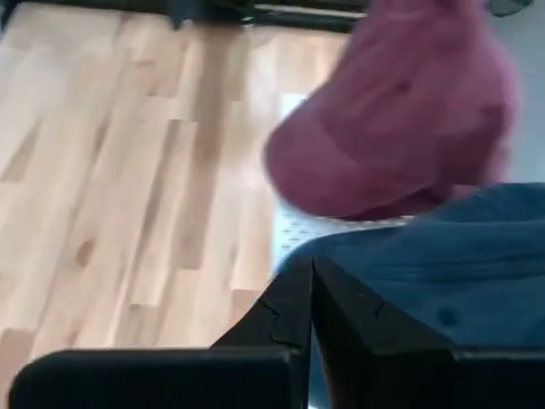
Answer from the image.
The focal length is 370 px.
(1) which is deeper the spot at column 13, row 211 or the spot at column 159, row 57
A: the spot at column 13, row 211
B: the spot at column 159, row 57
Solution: B
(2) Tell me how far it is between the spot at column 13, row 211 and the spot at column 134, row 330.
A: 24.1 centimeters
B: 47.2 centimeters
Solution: A
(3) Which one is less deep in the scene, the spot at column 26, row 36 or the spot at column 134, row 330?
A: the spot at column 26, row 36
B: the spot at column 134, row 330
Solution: B
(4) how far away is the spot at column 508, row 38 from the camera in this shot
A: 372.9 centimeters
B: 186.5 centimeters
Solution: B
